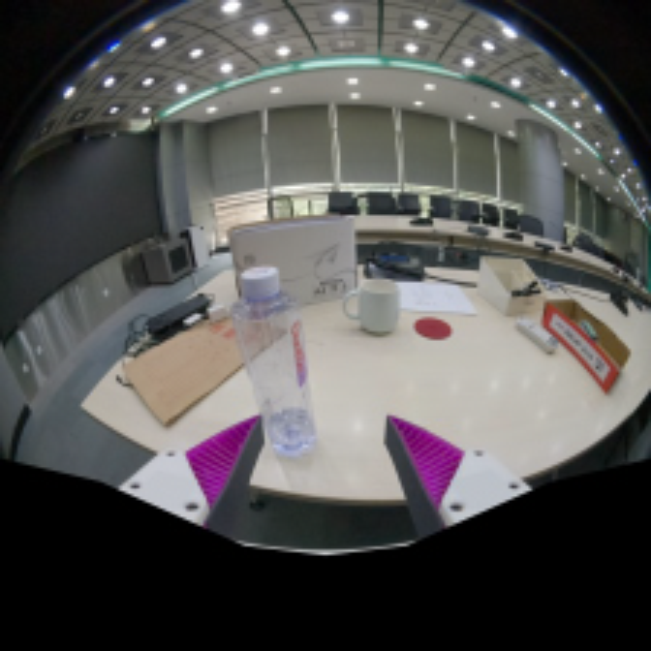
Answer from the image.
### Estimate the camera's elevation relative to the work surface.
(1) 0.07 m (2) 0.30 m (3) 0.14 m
(2) 0.30 m

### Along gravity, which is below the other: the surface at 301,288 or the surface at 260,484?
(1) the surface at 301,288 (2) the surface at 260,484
(2) the surface at 260,484

